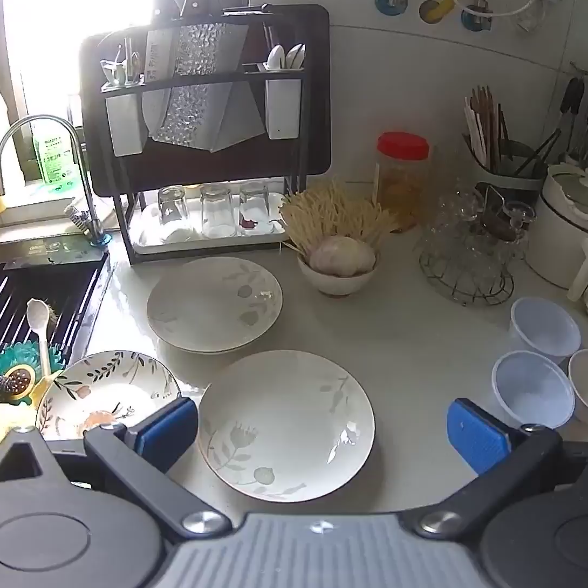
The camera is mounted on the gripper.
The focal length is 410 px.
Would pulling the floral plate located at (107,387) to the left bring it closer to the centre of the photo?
no

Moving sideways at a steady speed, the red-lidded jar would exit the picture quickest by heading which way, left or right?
right

